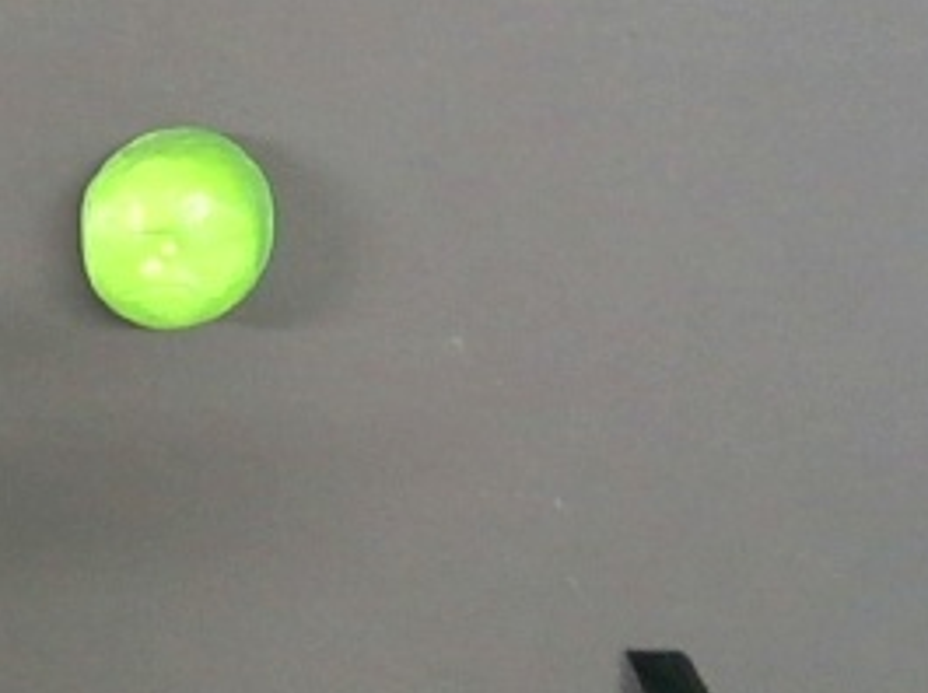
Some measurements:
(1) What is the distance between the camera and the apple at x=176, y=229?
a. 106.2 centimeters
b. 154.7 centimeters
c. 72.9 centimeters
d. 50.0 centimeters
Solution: d. 50.0 centimeters
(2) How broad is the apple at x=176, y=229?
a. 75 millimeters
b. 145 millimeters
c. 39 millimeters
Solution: a. 75 millimeters
